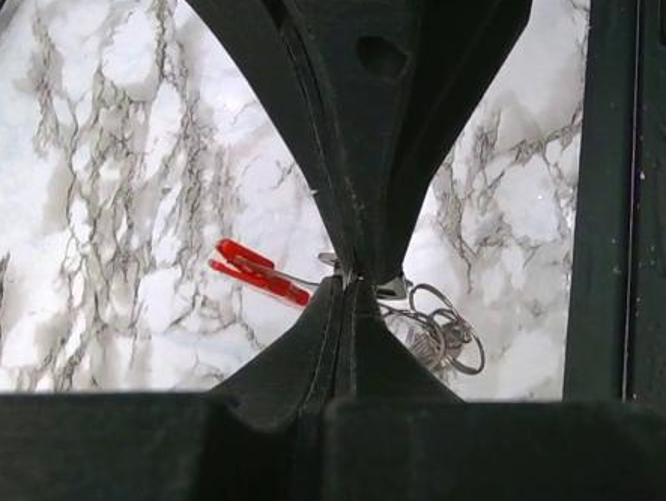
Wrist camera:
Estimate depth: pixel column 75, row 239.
about 41.5 cm
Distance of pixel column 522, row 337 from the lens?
about 35.0 cm
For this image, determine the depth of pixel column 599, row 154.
about 37.2 cm
